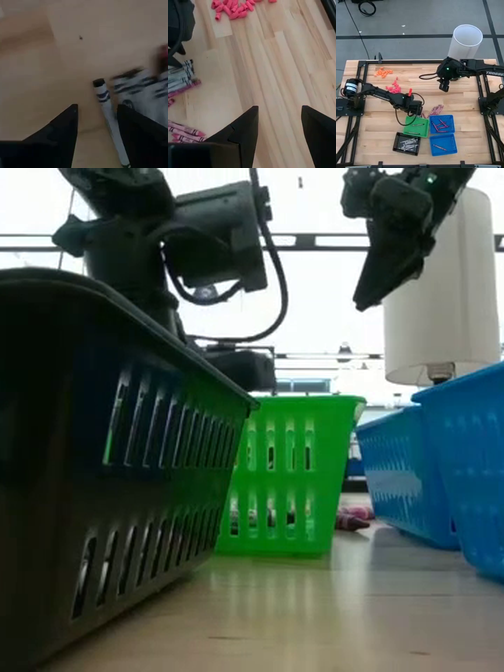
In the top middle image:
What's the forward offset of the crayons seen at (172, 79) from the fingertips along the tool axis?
It's 0.200 m.
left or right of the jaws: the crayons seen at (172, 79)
Left, as far as I can tell.
